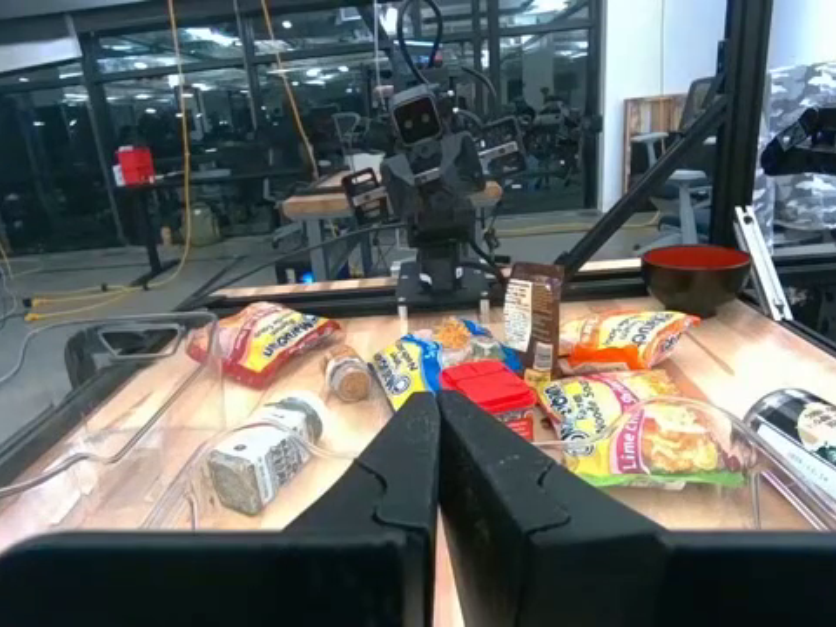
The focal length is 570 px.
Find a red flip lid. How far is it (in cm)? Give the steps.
Pixel: (481, 380)
Edge pixels: (443, 386), (528, 386)
Size in pixels = 528 - 443 = 85 px
Physical size ≈ 5.9 cm
Depth = focal length * physical size / size in pixels = 570 * 5.9 / 85 = 39.6 cm
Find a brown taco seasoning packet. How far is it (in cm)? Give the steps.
Pixel: (532, 303)
Edge pixels: (530, 369), (534, 263)
Size in pixels = sqrt((534 - 530)^2 + (369 - 263)^2) = 106 px
Physical size ≈ 10.3 cm
Depth = focal length * physical size / size in pixels = 570 * 10.3 / 106 = 55.4 cm
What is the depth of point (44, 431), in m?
0.513
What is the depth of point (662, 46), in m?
4.211
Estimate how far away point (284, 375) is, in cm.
61.7
